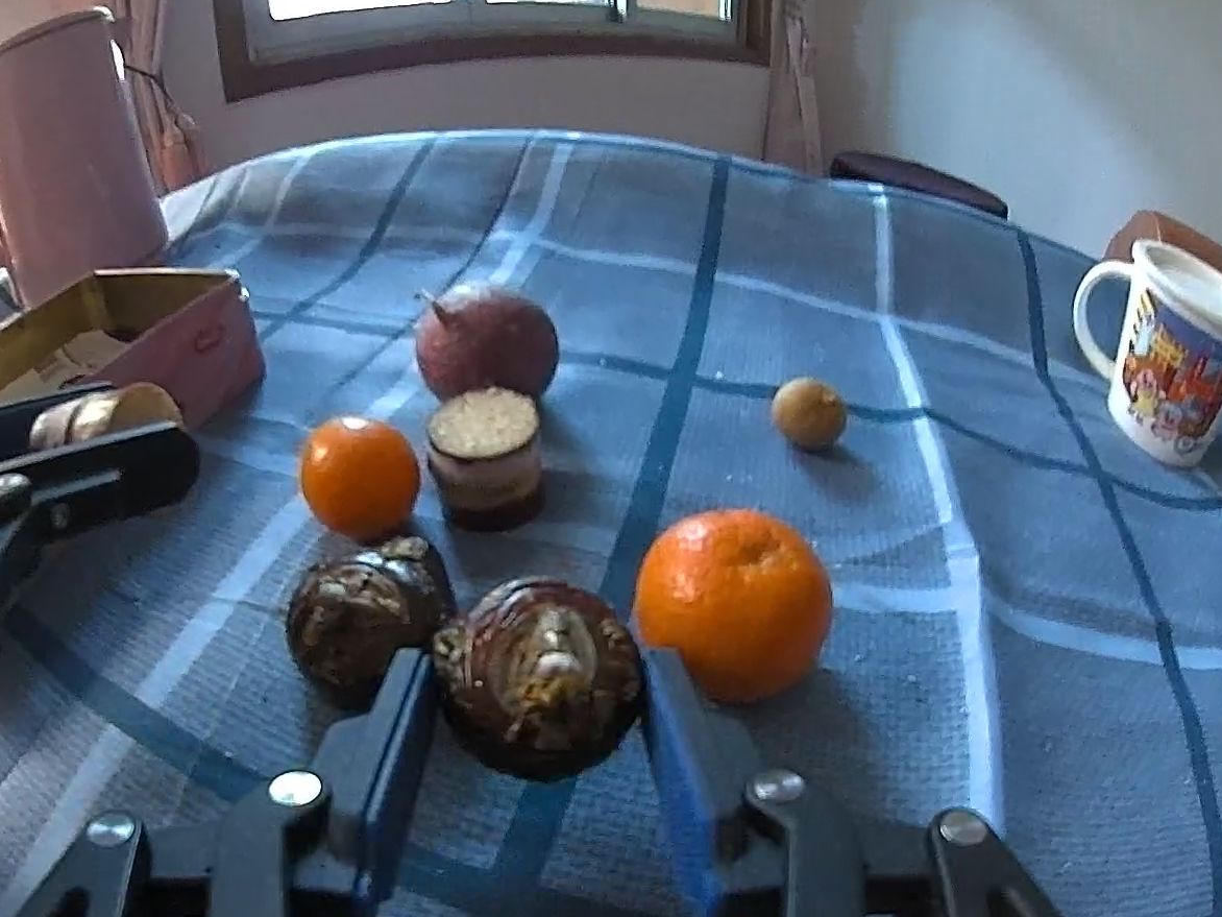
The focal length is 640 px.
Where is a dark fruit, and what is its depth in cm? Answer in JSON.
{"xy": [541, 668], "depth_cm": 10.6}
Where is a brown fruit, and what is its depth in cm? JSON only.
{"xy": [478, 334], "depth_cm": 20.5}
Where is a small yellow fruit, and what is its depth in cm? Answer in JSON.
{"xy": [808, 409], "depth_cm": 21.0}
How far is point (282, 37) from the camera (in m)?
0.94
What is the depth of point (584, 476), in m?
0.21
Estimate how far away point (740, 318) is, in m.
0.29
